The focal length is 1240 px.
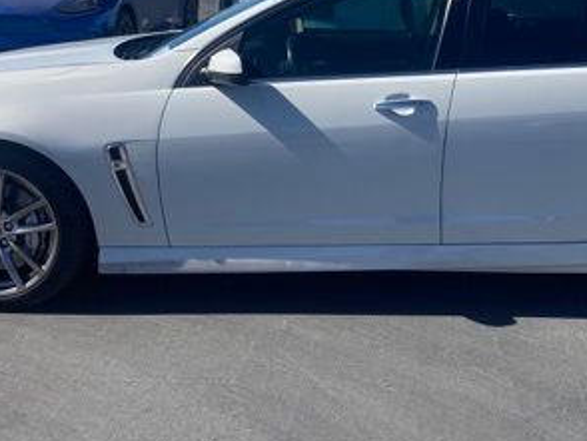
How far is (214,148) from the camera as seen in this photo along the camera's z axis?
5230 millimetres

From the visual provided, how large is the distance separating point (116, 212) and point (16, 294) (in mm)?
570

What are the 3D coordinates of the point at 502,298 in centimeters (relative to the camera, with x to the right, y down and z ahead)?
(94, 35, 561)

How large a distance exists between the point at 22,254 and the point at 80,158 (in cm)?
50

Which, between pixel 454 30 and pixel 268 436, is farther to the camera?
pixel 454 30

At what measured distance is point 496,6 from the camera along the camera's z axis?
526 cm

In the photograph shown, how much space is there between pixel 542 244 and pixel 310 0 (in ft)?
4.73

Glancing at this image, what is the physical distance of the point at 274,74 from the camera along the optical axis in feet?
17.4

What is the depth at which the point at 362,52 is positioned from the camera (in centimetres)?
532

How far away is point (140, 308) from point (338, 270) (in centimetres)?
92

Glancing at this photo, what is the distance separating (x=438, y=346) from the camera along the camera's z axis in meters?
5.04

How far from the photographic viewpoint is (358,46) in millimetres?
5330

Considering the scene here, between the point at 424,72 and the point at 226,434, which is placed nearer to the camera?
the point at 226,434

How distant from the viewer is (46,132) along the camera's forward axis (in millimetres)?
5307

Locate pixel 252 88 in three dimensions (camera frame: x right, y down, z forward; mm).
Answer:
(-172, -555, 5252)

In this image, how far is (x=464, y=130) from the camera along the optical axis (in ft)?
16.8

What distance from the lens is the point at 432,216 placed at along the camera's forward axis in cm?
523

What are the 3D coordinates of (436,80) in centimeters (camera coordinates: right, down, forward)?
(60, -59, 518)

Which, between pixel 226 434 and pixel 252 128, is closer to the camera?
pixel 226 434

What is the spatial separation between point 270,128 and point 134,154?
577 mm

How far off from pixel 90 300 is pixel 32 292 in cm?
31
